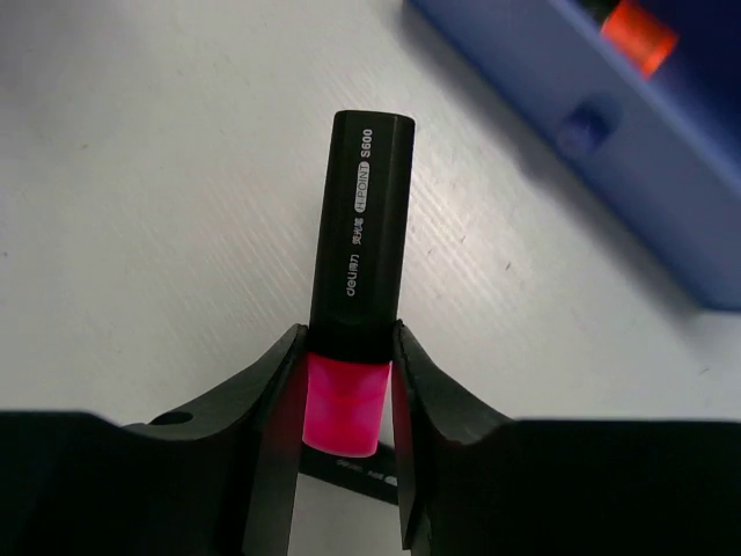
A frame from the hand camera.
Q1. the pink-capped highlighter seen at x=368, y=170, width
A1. 0.026 m

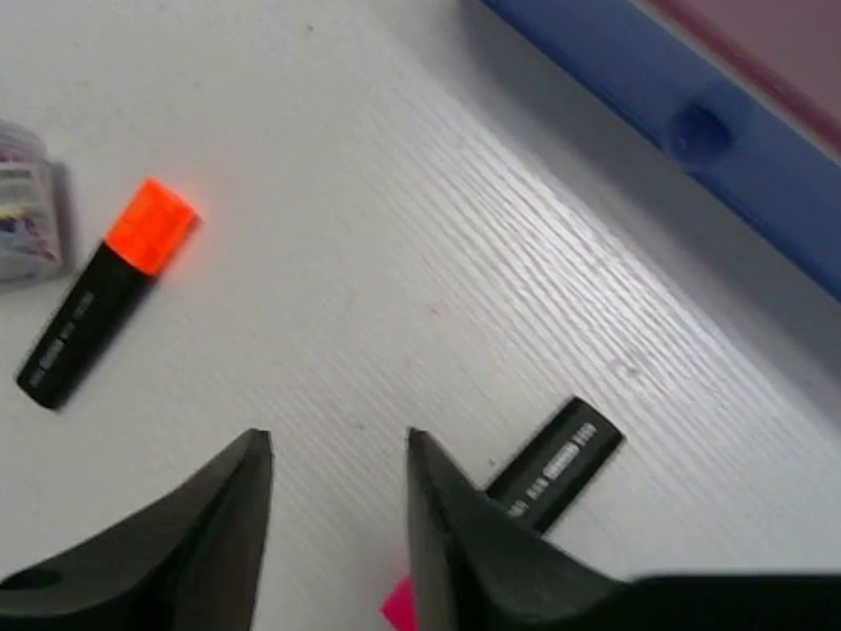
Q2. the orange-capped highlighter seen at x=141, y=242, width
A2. 0.024 m

